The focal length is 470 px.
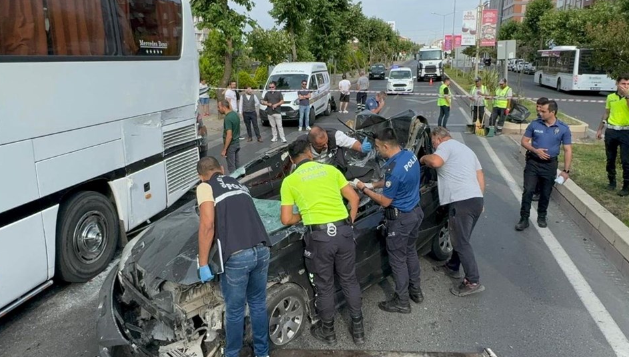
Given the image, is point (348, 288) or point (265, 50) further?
point (265, 50)

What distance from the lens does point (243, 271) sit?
3170 millimetres

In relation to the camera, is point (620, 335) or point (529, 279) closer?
point (620, 335)

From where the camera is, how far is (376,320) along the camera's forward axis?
13.7 ft

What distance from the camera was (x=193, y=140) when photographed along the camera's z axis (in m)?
7.38

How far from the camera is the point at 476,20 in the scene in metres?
35.4

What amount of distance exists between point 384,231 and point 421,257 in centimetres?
125

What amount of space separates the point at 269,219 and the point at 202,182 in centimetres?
90

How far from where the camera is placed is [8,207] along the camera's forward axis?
4026 mm

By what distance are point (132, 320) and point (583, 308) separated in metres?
3.88

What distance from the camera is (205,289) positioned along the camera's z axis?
344 centimetres

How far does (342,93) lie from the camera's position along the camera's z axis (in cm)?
2040

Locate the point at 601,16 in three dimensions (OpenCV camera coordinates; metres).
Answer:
(15.47, -8.72, 24.52)

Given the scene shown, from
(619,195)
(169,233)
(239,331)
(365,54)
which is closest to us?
(239,331)

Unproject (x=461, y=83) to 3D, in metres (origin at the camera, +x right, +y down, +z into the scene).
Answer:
(11.21, -7.20, 35.22)

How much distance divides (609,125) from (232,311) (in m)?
6.59

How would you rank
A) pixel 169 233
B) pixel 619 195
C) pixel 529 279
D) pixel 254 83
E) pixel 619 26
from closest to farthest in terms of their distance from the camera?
pixel 169 233 → pixel 529 279 → pixel 619 195 → pixel 619 26 → pixel 254 83

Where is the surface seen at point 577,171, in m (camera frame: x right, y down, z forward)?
(4.82, -0.13, 8.39)

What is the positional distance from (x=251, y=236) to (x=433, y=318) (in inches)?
78.2

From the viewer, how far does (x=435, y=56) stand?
42.3 meters

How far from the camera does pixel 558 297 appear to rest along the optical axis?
14.5 ft

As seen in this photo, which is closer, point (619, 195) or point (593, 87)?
point (619, 195)

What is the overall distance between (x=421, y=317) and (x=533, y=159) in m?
3.04
